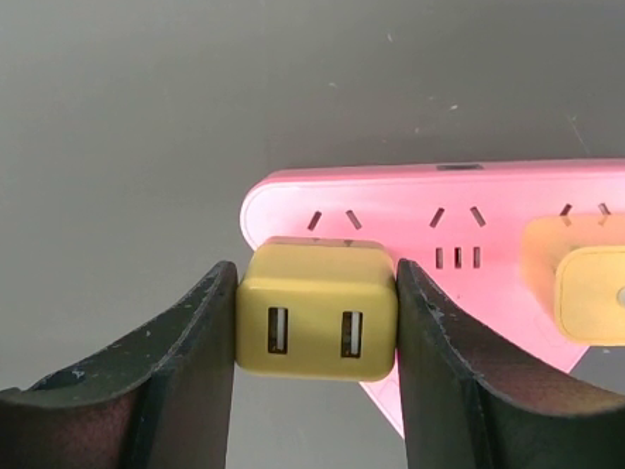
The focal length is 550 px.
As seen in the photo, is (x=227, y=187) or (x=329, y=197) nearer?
(x=329, y=197)

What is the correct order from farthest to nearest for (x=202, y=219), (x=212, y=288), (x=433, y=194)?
(x=202, y=219) > (x=433, y=194) > (x=212, y=288)

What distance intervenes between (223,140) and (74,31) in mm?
69

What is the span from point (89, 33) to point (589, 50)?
7.18 inches

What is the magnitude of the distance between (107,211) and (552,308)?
0.18 meters

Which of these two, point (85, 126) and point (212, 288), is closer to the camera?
point (212, 288)

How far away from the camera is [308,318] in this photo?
0.436ft

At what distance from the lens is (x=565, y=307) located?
0.14m

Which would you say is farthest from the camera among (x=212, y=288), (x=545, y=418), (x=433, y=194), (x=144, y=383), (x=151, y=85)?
(x=151, y=85)

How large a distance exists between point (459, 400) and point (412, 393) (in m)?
0.04

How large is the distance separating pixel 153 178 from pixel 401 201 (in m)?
0.10

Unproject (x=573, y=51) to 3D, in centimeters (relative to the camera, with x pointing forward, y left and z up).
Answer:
(18.7, -9.2, 6.4)

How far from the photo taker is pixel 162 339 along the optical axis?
95 millimetres

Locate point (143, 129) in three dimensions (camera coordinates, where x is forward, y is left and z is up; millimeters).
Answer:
(219, 67, 42)

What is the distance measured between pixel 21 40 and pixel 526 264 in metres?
0.20

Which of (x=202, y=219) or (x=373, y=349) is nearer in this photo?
(x=373, y=349)

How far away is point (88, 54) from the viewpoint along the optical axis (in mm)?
209

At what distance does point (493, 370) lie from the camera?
8.2cm

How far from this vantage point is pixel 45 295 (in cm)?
25.8

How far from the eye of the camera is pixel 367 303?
0.13 meters

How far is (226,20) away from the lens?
198 mm

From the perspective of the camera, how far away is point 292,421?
0.27 m

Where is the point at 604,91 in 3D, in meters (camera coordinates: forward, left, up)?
(0.191, -0.105, 0.051)
